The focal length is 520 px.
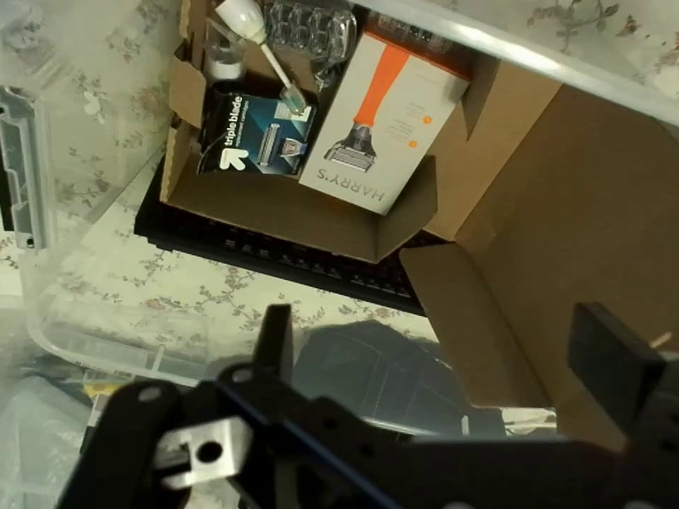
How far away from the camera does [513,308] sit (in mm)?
546

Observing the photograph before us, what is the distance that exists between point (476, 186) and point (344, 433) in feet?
1.833

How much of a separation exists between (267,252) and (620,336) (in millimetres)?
484

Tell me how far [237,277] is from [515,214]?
1.327 ft

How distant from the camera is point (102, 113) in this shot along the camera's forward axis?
578 millimetres

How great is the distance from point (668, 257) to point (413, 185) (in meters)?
0.276

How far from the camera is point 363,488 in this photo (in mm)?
77

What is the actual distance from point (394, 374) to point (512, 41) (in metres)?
0.600

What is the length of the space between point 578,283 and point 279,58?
359 millimetres

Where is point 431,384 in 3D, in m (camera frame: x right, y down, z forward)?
(0.137, 0.195, 0.779)

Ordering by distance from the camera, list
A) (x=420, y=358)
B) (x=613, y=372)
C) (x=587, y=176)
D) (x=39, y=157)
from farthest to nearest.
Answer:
(x=420, y=358) > (x=587, y=176) > (x=39, y=157) > (x=613, y=372)

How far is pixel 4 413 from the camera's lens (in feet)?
2.663

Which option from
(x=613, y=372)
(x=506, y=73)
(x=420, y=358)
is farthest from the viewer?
(x=420, y=358)

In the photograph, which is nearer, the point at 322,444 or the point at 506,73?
the point at 322,444

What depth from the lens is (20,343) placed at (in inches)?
33.77

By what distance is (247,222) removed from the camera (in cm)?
56.8

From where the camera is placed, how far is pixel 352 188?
58.9 cm

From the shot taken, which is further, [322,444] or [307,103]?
[307,103]

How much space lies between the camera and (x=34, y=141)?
0.331 m

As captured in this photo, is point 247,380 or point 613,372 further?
point 613,372

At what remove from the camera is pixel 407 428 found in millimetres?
722

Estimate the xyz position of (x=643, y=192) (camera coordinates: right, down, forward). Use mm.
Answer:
(233, -48, 400)

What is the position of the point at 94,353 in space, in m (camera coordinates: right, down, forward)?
(-0.405, 0.164, 0.854)
